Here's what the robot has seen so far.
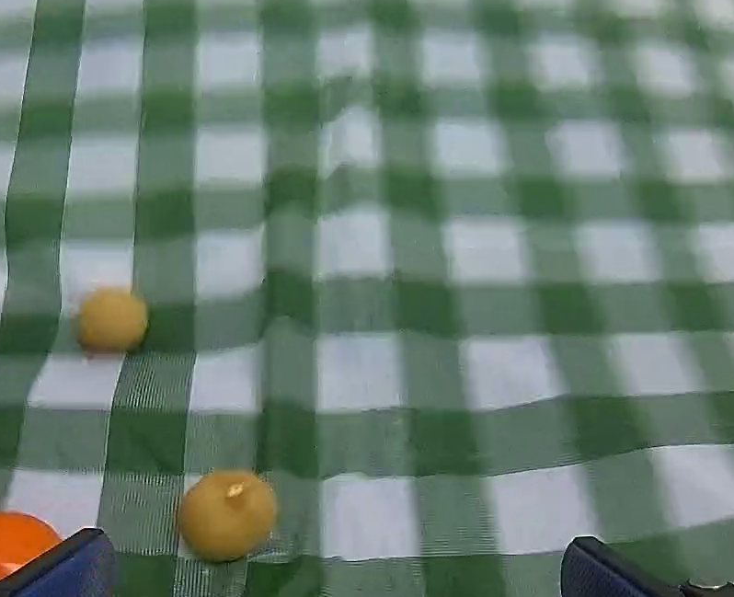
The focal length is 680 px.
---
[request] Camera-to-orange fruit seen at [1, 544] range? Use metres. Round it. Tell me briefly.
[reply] Roughly 0.15m from the viewpoint.
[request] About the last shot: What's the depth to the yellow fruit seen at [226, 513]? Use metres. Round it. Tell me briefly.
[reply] Close to 0.19m.
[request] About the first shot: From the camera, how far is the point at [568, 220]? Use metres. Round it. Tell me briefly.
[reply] 0.30m, roughly.
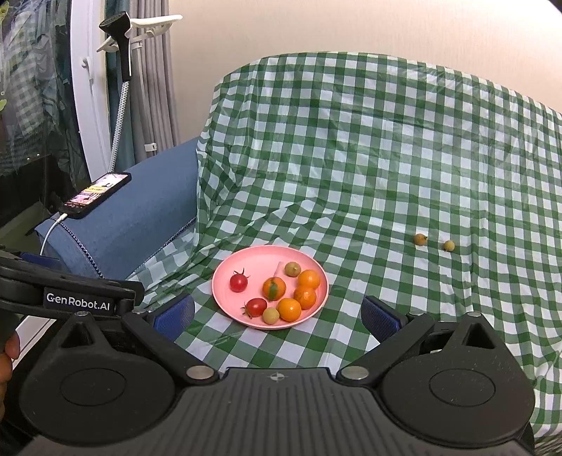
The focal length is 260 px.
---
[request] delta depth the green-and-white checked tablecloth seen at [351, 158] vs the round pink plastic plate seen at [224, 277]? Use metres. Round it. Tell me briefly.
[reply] The green-and-white checked tablecloth seen at [351, 158] is 0.22m farther back.
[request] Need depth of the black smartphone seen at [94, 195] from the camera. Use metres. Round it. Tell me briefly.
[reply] The depth is 0.39m.
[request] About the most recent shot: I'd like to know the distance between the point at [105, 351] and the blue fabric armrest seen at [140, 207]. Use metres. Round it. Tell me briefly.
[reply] approx 0.44m
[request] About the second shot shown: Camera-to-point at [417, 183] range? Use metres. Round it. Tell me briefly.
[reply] Depth: 0.62m.
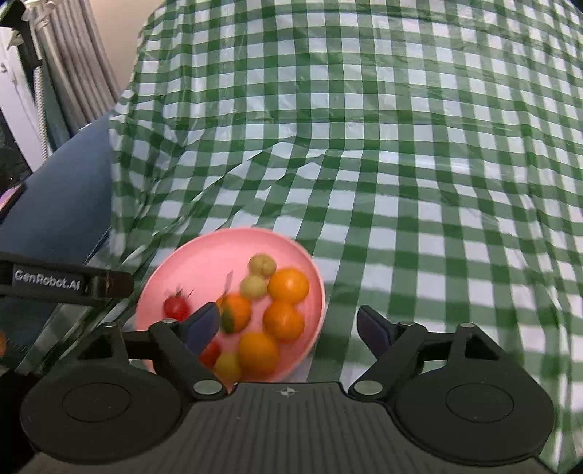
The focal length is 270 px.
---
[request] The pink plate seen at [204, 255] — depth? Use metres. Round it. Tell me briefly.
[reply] Roughly 0.32m from the viewpoint.
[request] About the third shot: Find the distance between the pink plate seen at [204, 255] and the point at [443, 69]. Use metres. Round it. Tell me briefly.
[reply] 0.51m or so.
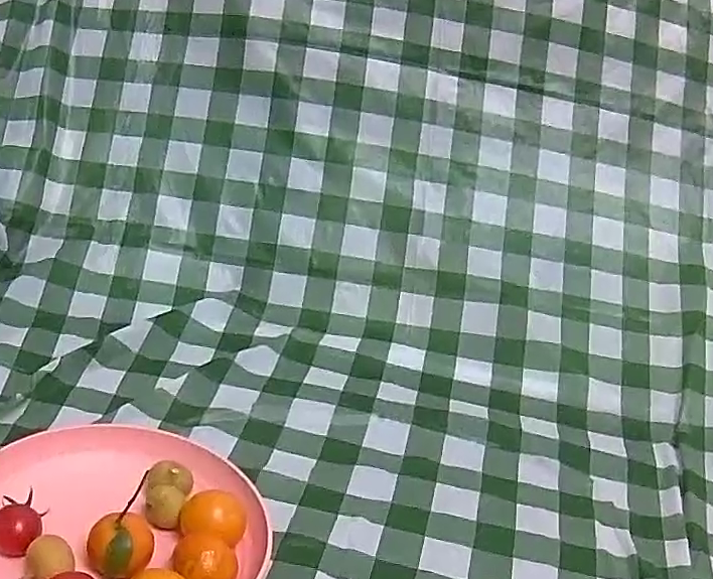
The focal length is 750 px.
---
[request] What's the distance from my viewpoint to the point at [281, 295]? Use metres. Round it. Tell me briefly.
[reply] Somewhere near 0.71m.
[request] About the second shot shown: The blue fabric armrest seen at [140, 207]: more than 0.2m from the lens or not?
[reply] Yes
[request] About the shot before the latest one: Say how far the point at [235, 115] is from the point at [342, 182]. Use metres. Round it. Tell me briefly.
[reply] Roughly 0.26m.
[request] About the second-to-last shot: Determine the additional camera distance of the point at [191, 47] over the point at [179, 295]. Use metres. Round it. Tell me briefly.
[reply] Roughly 0.17m.
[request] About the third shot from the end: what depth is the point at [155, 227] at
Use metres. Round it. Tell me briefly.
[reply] Close to 0.47m.
